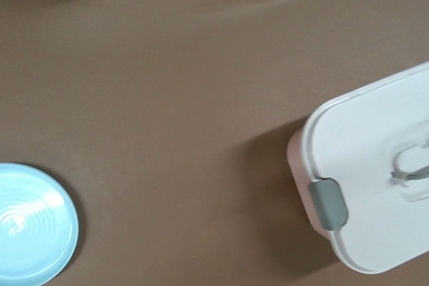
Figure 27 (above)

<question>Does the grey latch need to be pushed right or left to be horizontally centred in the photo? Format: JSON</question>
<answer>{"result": "left"}</answer>
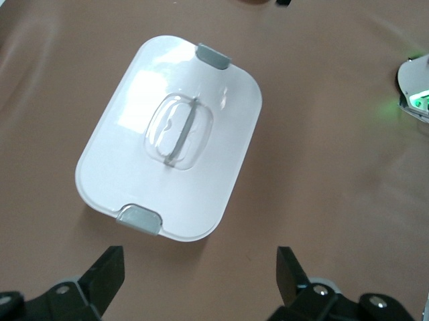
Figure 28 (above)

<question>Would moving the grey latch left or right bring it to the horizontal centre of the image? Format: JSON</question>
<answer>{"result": "right"}</answer>
